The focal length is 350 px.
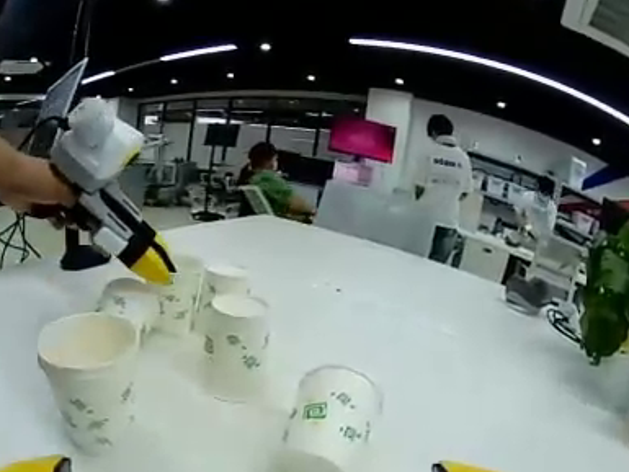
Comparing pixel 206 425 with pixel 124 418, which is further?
pixel 206 425

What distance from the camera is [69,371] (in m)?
0.151

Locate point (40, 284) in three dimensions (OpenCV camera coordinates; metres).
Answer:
(-0.430, 0.061, 0.415)

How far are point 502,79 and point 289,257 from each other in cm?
468.3

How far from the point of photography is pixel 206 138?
4.439m

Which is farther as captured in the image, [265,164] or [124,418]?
[265,164]

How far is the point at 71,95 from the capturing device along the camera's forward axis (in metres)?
0.479

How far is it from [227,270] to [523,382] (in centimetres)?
46.5

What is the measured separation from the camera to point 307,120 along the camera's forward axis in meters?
5.301

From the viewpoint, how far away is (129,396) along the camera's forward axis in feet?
0.625

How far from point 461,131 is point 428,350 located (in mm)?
5139

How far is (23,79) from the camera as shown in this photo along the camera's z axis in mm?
3730

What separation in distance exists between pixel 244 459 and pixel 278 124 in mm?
5460

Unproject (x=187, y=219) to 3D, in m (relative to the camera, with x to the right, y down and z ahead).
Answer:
(-1.623, -0.240, 4.234)

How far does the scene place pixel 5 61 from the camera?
9.608ft

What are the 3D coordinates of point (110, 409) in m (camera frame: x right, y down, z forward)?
(-0.130, 0.110, 0.172)

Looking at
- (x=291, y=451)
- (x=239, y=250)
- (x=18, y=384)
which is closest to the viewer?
(x=291, y=451)

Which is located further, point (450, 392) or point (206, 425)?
point (450, 392)

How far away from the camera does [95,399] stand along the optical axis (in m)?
0.163

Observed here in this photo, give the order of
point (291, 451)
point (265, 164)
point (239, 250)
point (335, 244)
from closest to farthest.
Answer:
point (291, 451) → point (239, 250) → point (335, 244) → point (265, 164)

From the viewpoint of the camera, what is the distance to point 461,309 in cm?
70.8

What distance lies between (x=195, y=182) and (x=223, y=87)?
1.692 meters

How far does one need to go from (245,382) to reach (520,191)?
5.291 meters
